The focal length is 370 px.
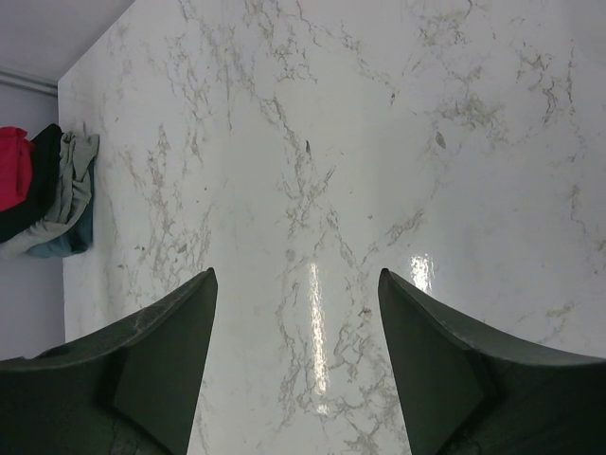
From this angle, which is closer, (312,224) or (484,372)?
(484,372)

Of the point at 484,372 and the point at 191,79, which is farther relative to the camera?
the point at 191,79

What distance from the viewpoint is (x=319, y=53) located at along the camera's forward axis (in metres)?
0.347

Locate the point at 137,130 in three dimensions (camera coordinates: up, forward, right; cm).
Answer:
(15.3, 57.7, -25.7)

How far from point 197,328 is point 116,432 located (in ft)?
0.170

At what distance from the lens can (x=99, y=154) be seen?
2.199 ft

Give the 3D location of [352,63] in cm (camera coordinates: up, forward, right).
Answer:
(14.4, 32.4, 4.5)

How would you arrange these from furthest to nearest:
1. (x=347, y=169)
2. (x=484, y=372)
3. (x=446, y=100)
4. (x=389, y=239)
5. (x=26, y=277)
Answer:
(x=26, y=277)
(x=347, y=169)
(x=389, y=239)
(x=446, y=100)
(x=484, y=372)

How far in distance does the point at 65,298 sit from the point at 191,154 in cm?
53.2

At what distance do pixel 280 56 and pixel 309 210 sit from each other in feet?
0.540

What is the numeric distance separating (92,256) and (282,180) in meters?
0.499

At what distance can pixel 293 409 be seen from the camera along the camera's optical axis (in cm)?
36.7

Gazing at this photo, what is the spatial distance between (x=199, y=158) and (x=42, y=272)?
23.10 inches

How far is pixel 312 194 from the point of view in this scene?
35.1 centimetres

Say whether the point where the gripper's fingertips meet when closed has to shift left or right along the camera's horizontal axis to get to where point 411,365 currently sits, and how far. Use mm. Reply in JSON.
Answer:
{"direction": "right", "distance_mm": 34}

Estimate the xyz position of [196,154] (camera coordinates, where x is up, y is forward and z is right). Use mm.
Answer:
(95, 474, -135)

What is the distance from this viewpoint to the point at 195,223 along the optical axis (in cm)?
47.5

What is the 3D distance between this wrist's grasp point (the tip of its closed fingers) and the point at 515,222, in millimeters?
172

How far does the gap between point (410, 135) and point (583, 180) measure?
118 millimetres

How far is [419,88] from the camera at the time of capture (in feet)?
0.932

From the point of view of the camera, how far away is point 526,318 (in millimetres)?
237

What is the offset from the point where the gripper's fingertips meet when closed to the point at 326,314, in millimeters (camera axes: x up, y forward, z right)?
(-58, 192, 25)

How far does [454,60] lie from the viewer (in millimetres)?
267

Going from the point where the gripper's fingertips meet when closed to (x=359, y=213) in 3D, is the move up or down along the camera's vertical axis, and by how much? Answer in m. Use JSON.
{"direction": "up", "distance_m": 0.033}

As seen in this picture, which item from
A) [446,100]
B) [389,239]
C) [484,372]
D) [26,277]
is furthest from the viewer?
[26,277]

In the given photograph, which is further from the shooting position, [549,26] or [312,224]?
[312,224]

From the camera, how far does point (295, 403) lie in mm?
364
